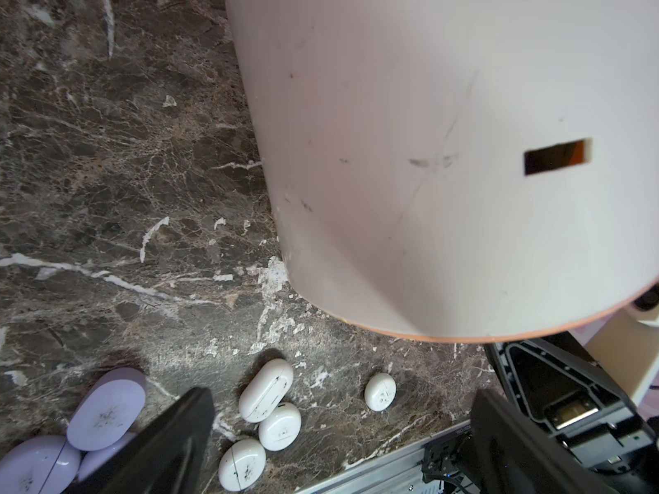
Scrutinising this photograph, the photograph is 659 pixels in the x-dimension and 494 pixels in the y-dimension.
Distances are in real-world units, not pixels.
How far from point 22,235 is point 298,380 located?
277 millimetres

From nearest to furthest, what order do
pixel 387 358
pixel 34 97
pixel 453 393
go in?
pixel 34 97 → pixel 387 358 → pixel 453 393

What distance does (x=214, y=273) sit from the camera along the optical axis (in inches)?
10.82

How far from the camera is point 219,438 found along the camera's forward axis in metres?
0.31

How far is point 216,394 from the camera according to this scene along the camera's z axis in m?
0.30

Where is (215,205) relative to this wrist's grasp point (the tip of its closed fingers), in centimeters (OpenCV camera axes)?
(-11.1, -8.7, 16.9)

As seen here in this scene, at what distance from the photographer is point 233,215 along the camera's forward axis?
0.27m

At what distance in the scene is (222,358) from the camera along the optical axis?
292mm

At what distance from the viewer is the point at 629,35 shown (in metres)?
0.07

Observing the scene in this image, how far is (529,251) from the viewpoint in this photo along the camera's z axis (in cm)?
8.8

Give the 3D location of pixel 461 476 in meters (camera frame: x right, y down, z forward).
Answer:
(0.252, 0.407, 0.514)

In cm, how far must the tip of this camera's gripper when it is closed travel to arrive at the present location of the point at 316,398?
29.1

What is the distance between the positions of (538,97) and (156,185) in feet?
0.87

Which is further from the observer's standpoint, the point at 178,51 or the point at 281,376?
the point at 281,376

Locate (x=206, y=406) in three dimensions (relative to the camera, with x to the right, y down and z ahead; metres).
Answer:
(-0.040, 0.049, 0.093)

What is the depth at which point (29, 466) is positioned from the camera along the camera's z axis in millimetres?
220

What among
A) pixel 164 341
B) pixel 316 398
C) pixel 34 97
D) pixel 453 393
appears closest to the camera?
pixel 34 97

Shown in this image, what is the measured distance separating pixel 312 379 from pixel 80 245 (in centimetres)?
26.4

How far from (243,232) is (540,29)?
10.09 inches

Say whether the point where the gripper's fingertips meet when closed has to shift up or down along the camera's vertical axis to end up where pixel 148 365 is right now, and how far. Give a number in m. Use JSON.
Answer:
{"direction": "down", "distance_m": 0.052}

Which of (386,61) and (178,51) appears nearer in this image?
(386,61)

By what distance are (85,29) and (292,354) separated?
322 millimetres

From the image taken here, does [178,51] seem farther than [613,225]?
Yes

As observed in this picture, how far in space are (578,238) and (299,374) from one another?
0.32 m

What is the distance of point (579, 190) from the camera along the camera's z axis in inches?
3.17

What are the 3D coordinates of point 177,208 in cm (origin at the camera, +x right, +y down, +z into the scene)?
(-13.4, -3.2, 25.2)

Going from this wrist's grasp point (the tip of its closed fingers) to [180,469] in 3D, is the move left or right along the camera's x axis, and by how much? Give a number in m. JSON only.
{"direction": "left", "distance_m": 0.048}
